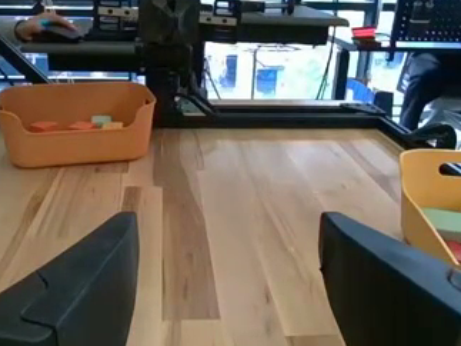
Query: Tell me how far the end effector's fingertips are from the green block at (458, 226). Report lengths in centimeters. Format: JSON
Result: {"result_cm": 39.0}
